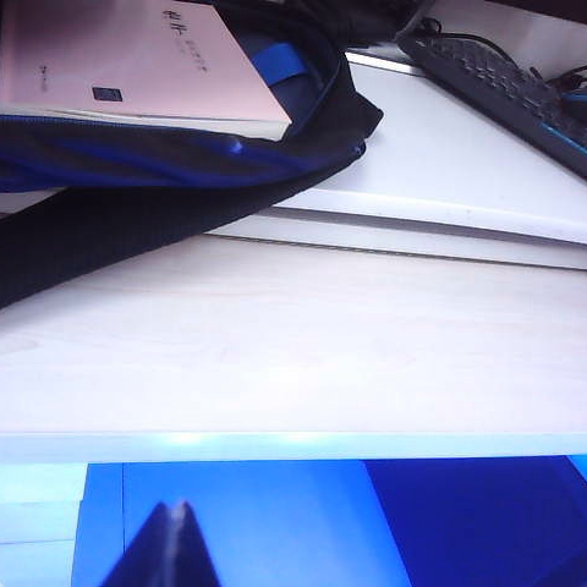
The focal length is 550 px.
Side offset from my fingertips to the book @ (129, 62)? left 0.055 m
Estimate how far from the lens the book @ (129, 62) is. about 0.337 m
